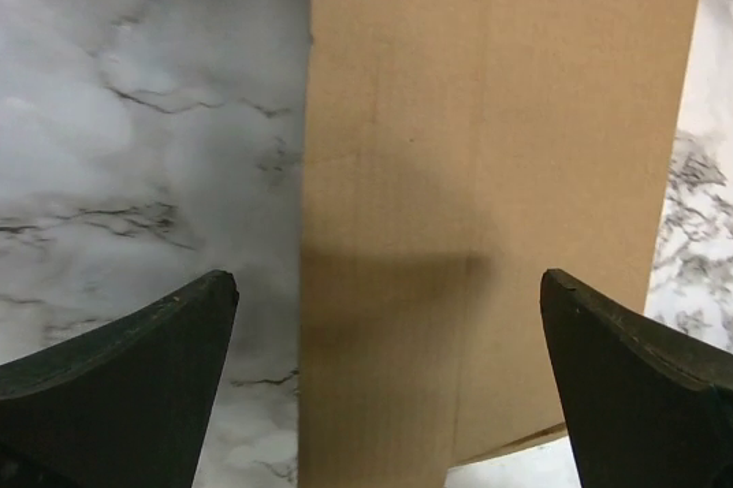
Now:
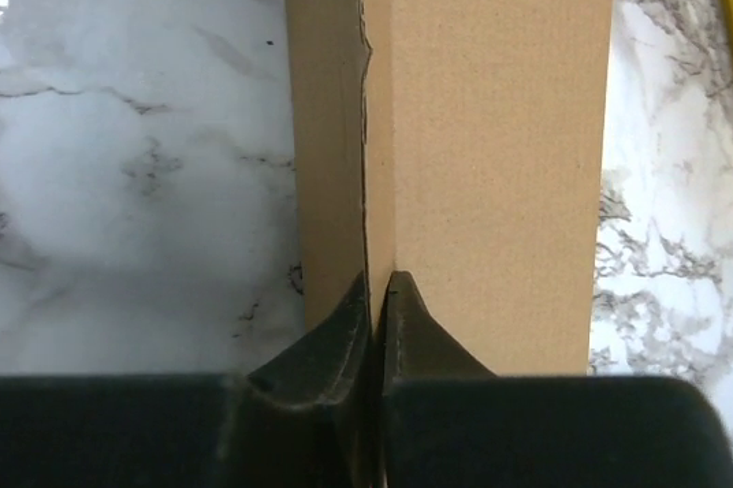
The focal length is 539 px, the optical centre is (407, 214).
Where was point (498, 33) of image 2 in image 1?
[578, 25]
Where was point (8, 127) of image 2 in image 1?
[173, 137]
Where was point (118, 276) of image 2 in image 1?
[257, 253]
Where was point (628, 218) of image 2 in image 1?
[722, 182]
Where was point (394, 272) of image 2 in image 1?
moved
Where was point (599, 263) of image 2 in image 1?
[691, 228]
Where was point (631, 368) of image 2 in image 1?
[726, 331]
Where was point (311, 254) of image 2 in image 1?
hidden
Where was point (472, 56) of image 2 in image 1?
[554, 50]
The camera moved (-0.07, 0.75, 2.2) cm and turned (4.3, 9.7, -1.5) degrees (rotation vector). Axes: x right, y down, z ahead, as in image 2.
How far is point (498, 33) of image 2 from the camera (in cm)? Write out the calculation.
In image 1: (578, 25)
Lens distortion: small
Corrected for the turn = (578, 25) rotated by (-4.3, -9.7, 1.5) degrees = (483, 79)
Shift in y = 79 − 33 = 46 px
Pixels from centre = 79 − 214 = -135 px
Depth = (focal length × move down − pixels from centre × move ahead) ÷ shift = (539 × 0.75 − (-135) × 2.2) ÷ 46 = (404.25 − (-297)) ÷ 46 = 701.25 ÷ 46 = 15.2 cm
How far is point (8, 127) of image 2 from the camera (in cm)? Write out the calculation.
In image 1: (173, 137)
Lens distortion: small
Corrected for the turn = (173, 137) rotated by (-4.3, -9.7, 1.5) degrees = (59, 165)
Shift in x = 59 − 8 = 51 px
Pixels from centre = 59 − 407 = -348 px
Depth = (focal length × move right − pixels from centre × move ahead) ÷ shift = (539 × (-0.07) − (-348) × 2.2) ÷ 51 = (-37.73 − (-765.6)) ÷ 51 = 727.87 ÷ 51 = 14.3 cm
